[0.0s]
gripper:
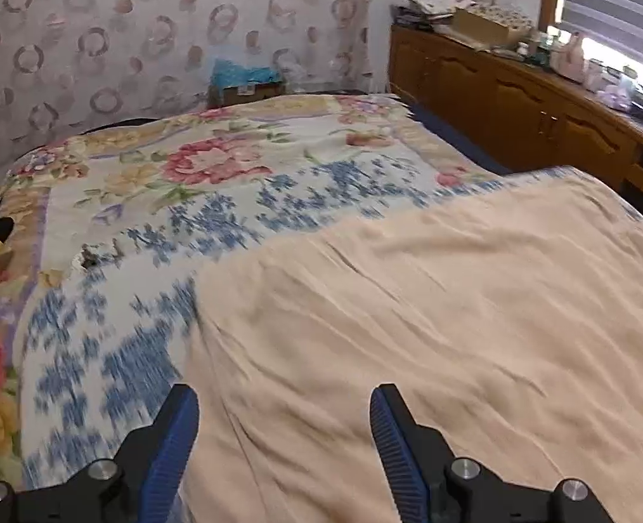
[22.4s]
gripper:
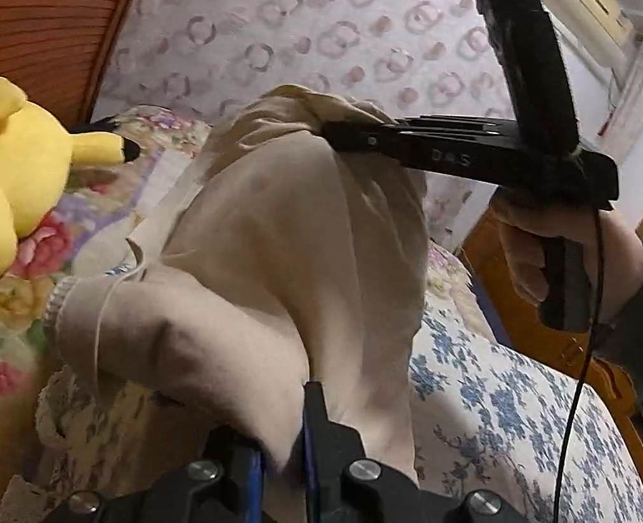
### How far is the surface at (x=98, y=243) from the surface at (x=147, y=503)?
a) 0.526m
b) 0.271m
a)

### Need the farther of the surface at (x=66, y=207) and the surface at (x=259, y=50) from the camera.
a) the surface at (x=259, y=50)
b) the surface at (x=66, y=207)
a)

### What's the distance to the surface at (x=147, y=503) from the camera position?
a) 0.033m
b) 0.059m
b)

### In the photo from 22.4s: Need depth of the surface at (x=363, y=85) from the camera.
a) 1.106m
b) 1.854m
b)

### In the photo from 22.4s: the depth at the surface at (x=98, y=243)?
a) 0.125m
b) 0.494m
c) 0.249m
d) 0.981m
b)

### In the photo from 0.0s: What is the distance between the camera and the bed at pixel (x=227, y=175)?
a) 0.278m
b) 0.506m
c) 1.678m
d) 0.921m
d)

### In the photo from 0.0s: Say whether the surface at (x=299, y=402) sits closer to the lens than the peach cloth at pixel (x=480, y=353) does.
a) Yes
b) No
a)

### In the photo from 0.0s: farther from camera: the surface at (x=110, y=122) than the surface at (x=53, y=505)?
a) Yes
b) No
a)

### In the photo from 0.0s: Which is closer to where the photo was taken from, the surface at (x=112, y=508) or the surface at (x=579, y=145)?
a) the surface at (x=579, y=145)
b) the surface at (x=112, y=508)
b)

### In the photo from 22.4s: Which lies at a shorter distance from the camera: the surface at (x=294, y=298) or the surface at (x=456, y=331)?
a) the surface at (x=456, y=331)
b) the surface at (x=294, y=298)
b)

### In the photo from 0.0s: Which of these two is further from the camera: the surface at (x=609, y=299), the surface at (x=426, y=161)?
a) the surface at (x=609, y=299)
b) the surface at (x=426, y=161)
b)

